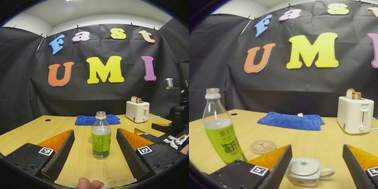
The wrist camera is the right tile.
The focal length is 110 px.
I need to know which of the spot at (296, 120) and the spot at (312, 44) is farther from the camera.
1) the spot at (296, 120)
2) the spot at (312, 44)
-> 2
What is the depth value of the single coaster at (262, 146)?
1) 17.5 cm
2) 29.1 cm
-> 2
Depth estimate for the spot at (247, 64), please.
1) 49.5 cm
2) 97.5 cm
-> 2
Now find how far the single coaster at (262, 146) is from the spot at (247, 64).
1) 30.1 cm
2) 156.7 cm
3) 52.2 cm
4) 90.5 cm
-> 4
